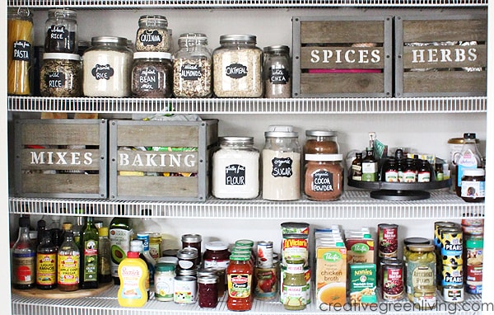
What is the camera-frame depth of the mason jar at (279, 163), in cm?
218.0
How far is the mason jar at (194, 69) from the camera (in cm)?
215.6
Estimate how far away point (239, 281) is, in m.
2.125
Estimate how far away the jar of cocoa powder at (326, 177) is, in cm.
217.4
